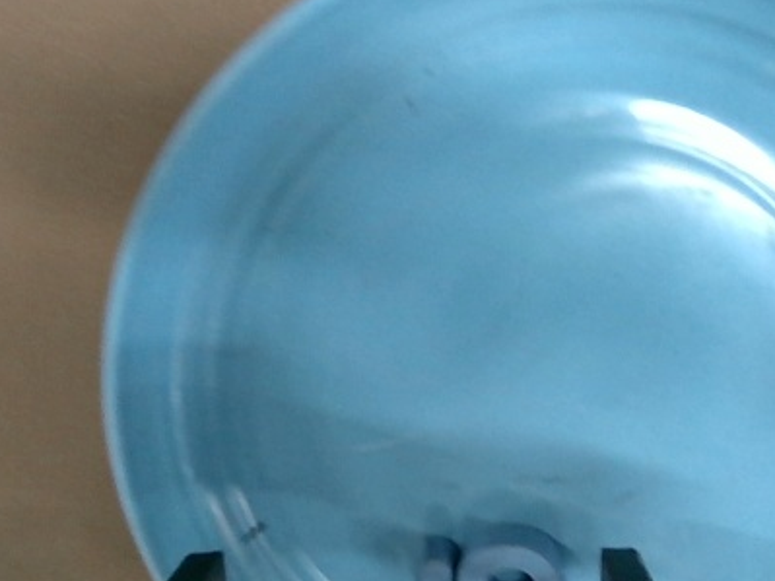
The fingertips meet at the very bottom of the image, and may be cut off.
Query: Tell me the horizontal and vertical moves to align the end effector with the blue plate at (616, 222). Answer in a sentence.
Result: To aim the arm at the blue plate, jog it 43 millimeters to the right and 77 millimeters up.
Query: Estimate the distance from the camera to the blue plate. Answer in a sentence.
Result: The blue plate lies at roughly 157 millimeters from the camera.
